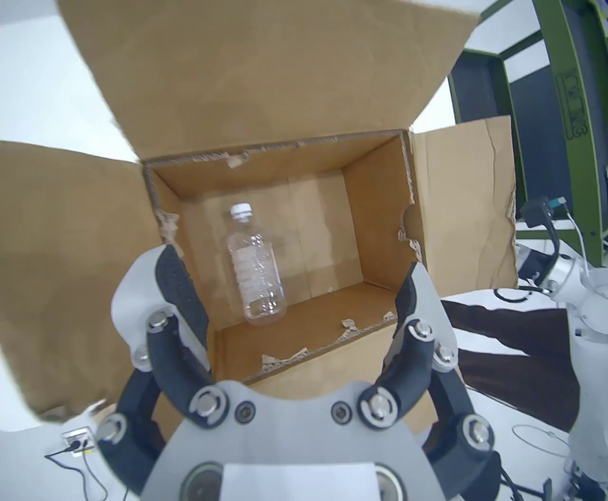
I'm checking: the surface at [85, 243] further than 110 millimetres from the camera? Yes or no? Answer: Yes
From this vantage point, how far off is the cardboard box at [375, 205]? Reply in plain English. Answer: I'd say 366 millimetres.
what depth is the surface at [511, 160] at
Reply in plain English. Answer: Depth: 273 millimetres.
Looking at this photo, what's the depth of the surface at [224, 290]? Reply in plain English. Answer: Depth: 377 millimetres.
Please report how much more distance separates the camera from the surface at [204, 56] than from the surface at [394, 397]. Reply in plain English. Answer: The surface at [204, 56] is farther by 72 millimetres.
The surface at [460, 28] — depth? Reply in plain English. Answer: Roughly 179 millimetres.
